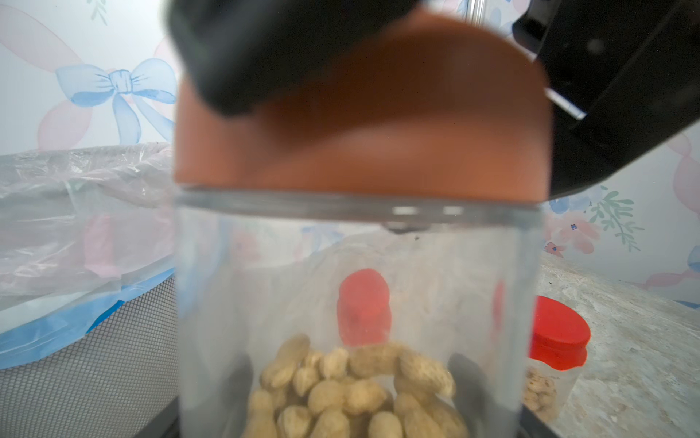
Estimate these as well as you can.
The surface at (563, 143) has a depth from the camera of 0.091 metres.
The surface at (563, 143) lies at a distance from the surface at (68, 15) of about 0.567 metres.
The depth of the surface at (273, 354) is 0.135 metres.
The surface at (68, 15) has a depth from the camera of 0.332 metres.
Looking through the camera, the surface at (546, 305) is about 0.262 metres away.
In the depth comparison of the surface at (548, 380) and the surface at (57, 198), the closer one is the surface at (57, 198).
The surface at (140, 97) lies at roughly 0.392 metres from the camera.
In the real scene, the surface at (57, 198) and the surface at (273, 354) are separated by 0.186 metres, point to point.
